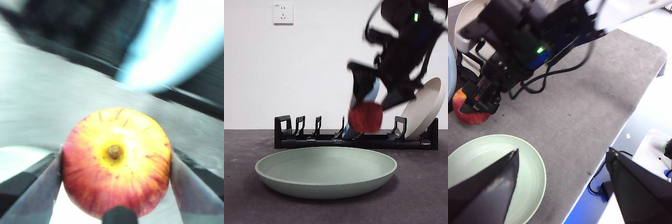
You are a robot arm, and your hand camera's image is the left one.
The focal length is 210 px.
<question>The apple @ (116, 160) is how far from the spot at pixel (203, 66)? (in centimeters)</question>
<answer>17.8 centimeters</answer>
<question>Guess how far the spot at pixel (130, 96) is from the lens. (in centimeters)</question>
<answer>24.3 centimeters</answer>
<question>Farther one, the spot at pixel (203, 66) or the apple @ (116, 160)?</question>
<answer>the spot at pixel (203, 66)</answer>
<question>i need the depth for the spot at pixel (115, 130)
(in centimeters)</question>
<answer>11.5 centimeters</answer>
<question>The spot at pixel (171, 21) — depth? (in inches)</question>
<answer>5.2 inches</answer>
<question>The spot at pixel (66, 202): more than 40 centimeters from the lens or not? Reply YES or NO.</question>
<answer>NO</answer>
